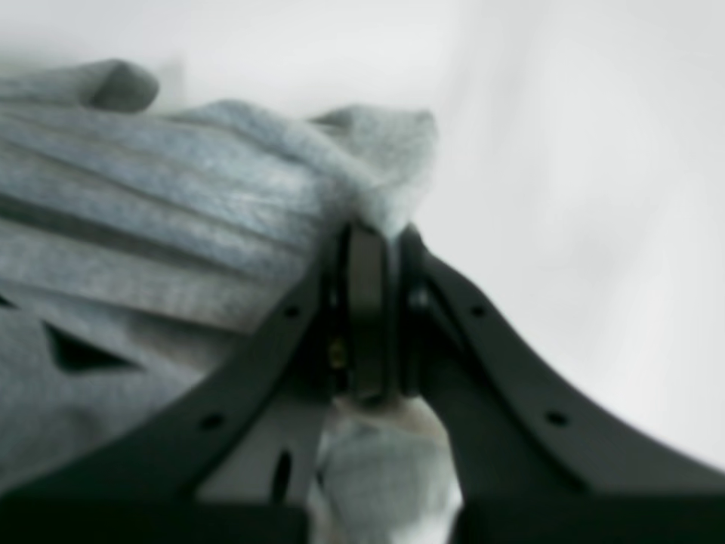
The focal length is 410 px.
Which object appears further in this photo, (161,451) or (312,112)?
(312,112)

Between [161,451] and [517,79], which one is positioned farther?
[517,79]

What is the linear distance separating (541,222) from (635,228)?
0.057m

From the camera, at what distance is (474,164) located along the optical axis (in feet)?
0.802

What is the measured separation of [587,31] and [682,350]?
20.5cm

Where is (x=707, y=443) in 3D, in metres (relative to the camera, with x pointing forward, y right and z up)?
(0.216, 0.190, -0.095)

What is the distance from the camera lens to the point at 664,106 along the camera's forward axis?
0.248 meters

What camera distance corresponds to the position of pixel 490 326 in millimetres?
77

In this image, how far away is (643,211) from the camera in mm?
238

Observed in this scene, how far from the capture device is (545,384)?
0.062 m

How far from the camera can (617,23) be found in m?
0.257

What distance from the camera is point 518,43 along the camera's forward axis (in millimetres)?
257

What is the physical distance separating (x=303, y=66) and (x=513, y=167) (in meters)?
0.142

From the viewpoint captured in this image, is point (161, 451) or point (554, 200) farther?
point (554, 200)

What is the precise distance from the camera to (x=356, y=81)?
25.4 cm

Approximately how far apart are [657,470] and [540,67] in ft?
0.880

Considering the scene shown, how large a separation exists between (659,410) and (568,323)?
0.068m

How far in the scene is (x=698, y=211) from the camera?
23.7cm

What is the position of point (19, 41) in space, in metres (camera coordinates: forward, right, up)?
(0.262, -0.210, 0.141)

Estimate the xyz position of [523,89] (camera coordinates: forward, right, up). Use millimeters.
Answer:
(252, 100, 113)

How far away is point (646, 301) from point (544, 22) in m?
0.186
